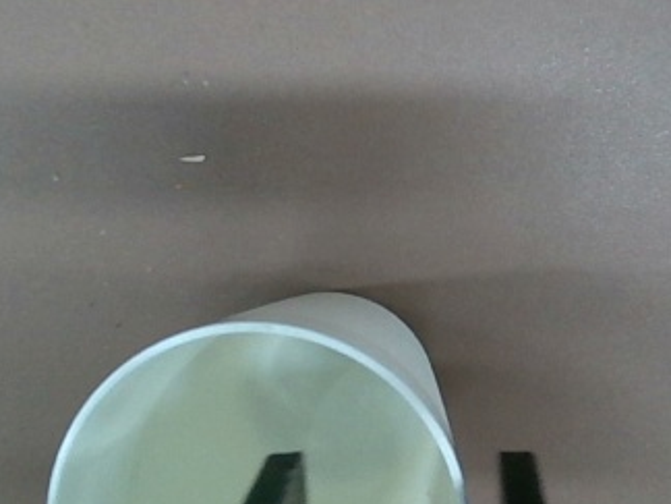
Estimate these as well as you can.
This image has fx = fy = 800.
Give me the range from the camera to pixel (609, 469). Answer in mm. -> 215 millimeters.
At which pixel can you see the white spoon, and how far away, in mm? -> White spoon not found.
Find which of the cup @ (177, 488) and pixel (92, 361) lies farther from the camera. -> Pixel (92, 361).
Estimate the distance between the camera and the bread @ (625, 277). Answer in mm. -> Not in this picture.
